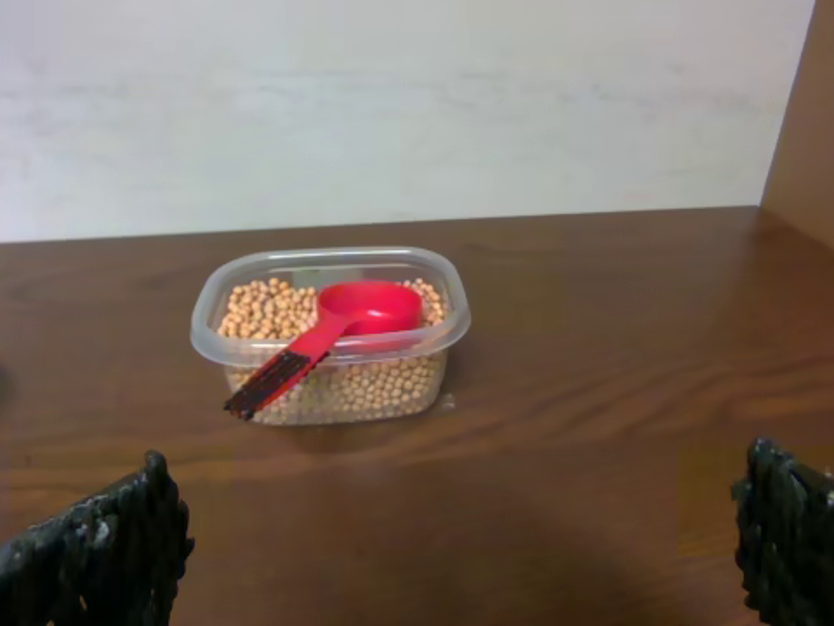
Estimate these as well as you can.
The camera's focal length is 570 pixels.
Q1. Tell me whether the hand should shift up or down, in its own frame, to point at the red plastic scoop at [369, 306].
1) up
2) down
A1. 2

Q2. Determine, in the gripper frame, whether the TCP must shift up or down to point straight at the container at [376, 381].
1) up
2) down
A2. 2

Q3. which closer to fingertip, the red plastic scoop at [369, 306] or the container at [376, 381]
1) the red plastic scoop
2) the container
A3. 2

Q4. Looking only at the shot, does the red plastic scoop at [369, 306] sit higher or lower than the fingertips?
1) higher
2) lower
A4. 1

